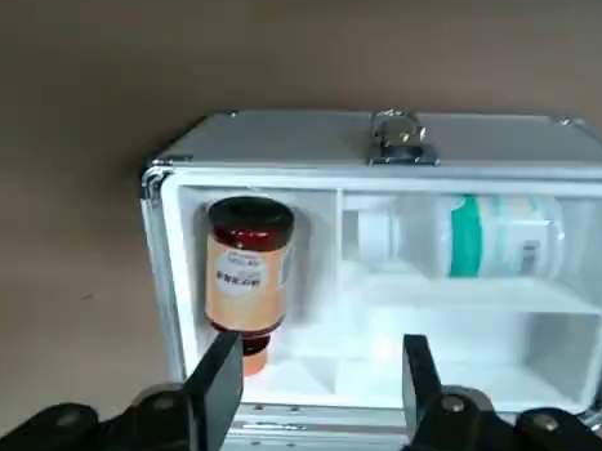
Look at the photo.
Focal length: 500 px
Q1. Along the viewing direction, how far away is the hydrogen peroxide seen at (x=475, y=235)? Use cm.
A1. ~23.5 cm

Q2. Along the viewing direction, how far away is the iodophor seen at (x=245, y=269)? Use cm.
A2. ~24.4 cm

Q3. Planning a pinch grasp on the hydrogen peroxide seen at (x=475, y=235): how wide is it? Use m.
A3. ~0.040 m

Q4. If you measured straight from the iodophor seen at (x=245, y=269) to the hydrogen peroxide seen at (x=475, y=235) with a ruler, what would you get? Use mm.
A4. ~112 mm

